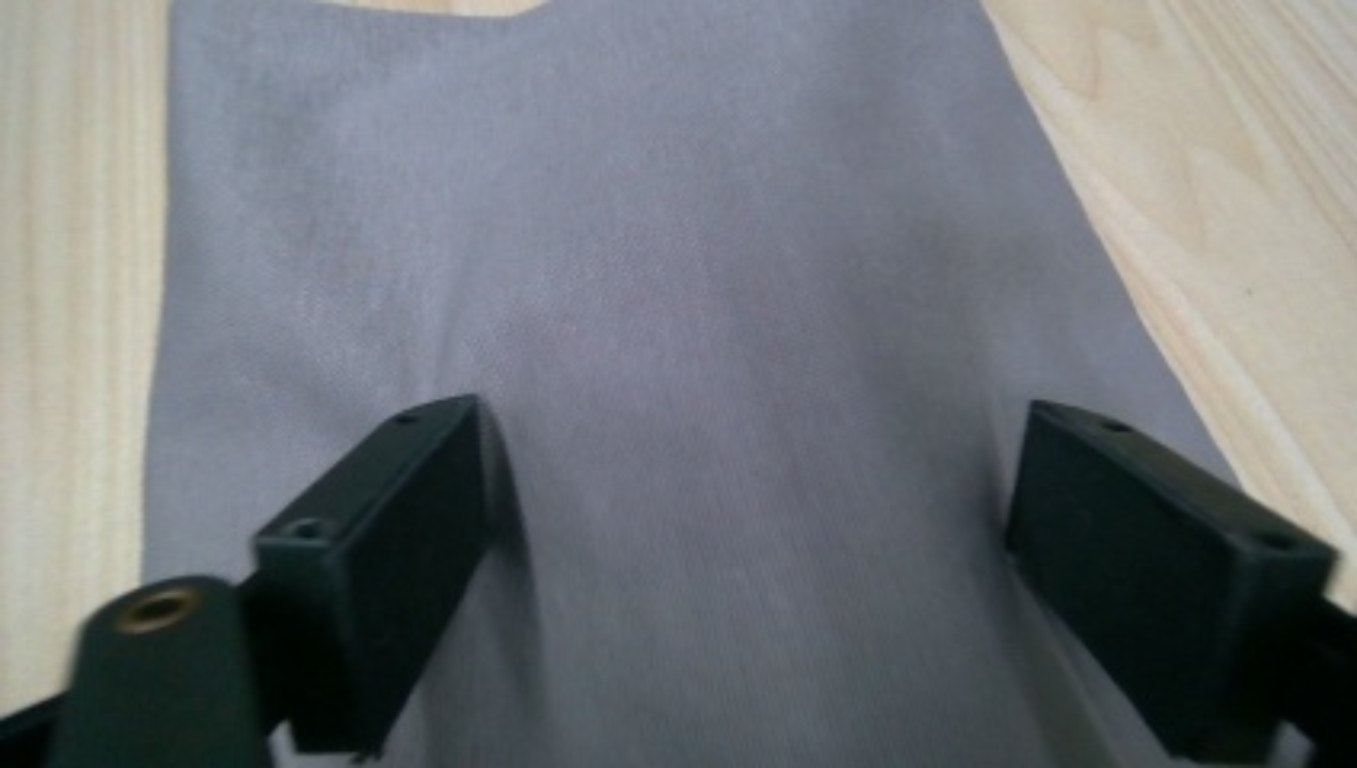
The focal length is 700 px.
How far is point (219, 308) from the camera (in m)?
0.114
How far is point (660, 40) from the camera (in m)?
0.133
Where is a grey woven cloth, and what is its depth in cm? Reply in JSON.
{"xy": [689, 222], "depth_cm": 11.3}
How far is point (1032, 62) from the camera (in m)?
0.157
